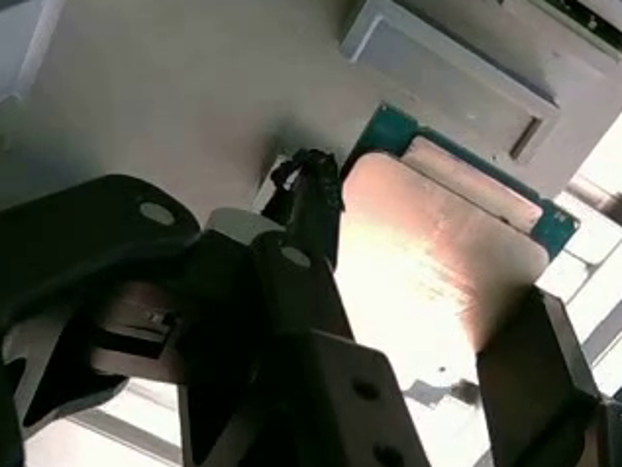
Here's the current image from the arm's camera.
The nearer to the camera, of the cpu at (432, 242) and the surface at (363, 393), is the surface at (363, 393).
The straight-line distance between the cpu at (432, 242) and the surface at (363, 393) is 0.065m.
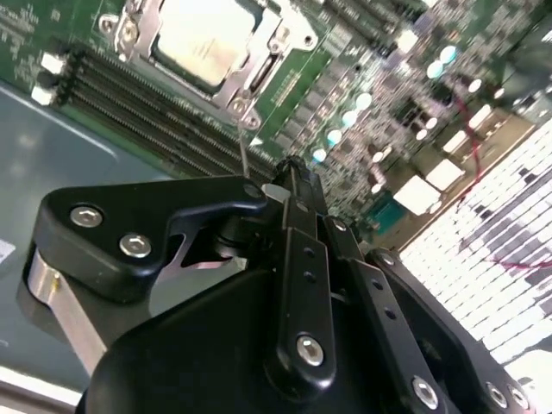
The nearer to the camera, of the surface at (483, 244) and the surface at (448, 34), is the surface at (448, 34).
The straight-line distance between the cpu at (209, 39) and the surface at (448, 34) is 0.130m.
